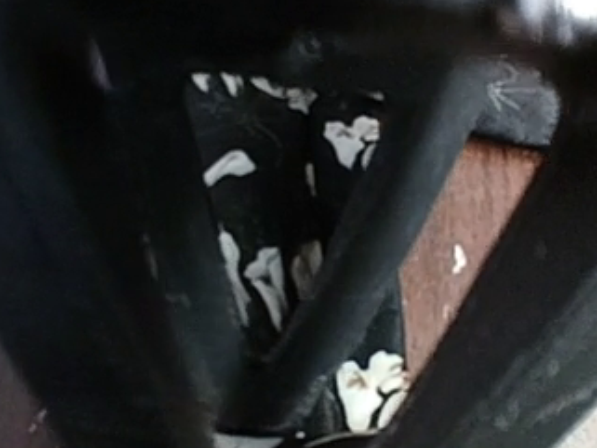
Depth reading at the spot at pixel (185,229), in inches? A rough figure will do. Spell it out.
Three inches.
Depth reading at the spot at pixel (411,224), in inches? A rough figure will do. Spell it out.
Four inches.
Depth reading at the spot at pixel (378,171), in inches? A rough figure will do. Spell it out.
Four inches.
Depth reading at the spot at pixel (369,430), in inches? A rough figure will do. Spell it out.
Four inches.
